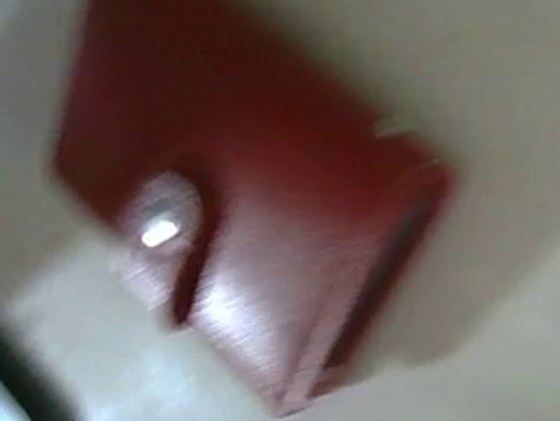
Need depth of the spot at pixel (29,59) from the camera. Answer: About 0.281 metres.
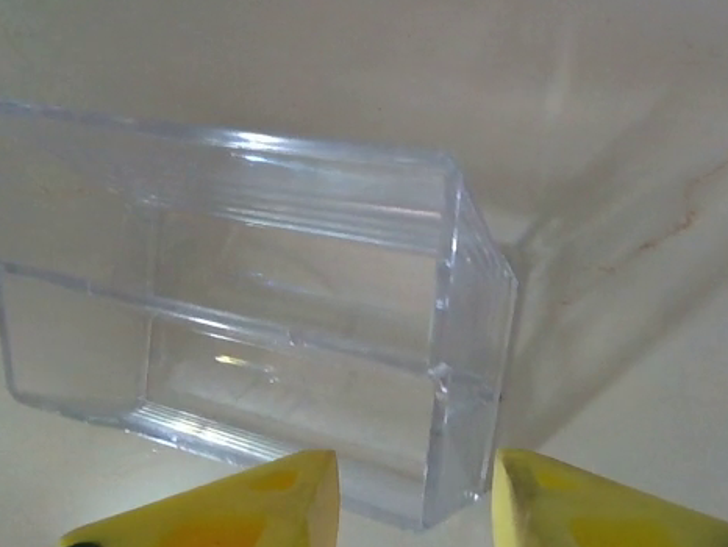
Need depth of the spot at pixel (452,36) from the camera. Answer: About 0.143 metres.
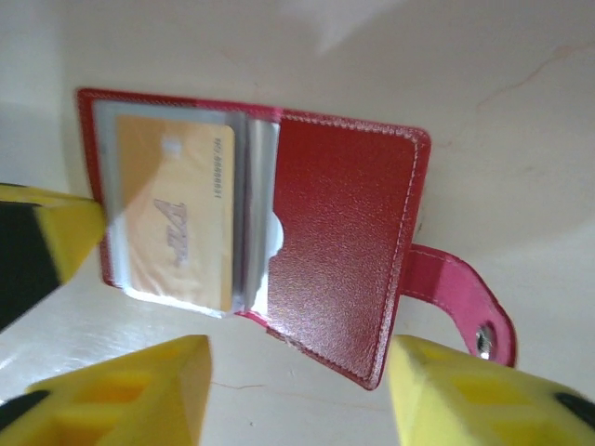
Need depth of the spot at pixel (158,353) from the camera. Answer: About 0.080 metres.
